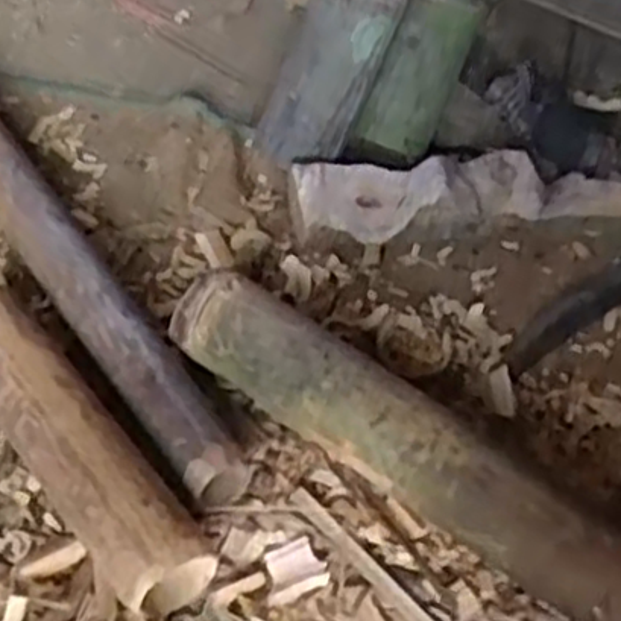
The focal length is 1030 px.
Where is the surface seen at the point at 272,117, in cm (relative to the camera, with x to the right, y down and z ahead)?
(-3.1, -15.7, 82.9)

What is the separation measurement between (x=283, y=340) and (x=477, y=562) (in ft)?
0.585

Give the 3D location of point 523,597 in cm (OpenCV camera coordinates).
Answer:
(12.5, 16.7, 61.5)

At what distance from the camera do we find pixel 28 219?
75.0 centimetres

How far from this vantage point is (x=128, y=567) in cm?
56.8

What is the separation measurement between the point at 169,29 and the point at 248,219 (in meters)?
0.291

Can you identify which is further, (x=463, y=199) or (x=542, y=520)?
(x=463, y=199)

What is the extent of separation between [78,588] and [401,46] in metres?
0.464

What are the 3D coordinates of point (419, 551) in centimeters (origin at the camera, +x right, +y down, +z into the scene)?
(6.6, 14.6, 63.6)

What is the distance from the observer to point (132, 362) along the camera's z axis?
666mm

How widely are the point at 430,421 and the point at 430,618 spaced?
112 mm

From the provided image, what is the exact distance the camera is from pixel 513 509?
0.585 metres

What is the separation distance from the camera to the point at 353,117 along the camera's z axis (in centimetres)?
82.7

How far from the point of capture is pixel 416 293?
78.3 cm

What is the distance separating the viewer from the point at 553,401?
0.723m

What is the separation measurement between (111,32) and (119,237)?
26.1 centimetres

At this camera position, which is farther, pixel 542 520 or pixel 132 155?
pixel 132 155

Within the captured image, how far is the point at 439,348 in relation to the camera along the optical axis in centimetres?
74.1

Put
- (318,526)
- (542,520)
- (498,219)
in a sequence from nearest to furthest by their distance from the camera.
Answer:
(542,520), (318,526), (498,219)

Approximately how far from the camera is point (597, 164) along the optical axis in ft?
2.684

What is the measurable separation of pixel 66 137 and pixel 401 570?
47.8cm

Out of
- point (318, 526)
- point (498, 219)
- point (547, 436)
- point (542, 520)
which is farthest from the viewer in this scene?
point (498, 219)

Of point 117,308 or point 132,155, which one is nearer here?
point 117,308
